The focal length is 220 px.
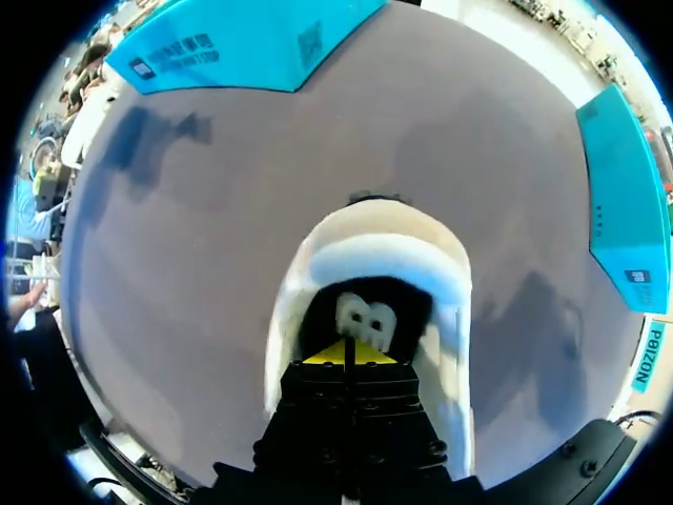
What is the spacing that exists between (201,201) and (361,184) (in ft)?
0.476

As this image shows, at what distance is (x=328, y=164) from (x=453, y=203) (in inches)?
4.22

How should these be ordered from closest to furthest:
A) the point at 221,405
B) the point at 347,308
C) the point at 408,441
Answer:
1. the point at 408,441
2. the point at 347,308
3. the point at 221,405

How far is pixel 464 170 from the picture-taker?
16.7 cm

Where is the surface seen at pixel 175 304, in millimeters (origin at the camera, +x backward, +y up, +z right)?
(-161, -44, -170)

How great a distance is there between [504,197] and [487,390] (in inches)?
7.44

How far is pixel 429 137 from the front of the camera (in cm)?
16.8

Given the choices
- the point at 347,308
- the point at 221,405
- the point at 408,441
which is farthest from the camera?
the point at 221,405

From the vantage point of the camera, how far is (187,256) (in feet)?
0.533

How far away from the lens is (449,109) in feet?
0.555

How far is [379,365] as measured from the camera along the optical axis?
0.080 m

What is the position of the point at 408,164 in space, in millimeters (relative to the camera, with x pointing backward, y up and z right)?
(-167, 77, 47)

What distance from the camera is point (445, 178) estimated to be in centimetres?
16.7

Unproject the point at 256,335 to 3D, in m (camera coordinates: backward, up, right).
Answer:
(-0.160, -0.062, -0.077)

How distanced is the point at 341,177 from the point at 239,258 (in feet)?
0.342

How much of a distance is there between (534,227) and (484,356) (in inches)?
5.37

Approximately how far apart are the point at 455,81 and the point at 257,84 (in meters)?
0.218

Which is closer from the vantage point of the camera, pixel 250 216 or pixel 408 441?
pixel 408 441

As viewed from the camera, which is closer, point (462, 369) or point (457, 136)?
point (462, 369)

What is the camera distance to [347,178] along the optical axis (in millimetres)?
166

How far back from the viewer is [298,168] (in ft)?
0.544

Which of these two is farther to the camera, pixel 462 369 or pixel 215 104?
pixel 215 104

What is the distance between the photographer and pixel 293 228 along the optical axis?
0.164 meters
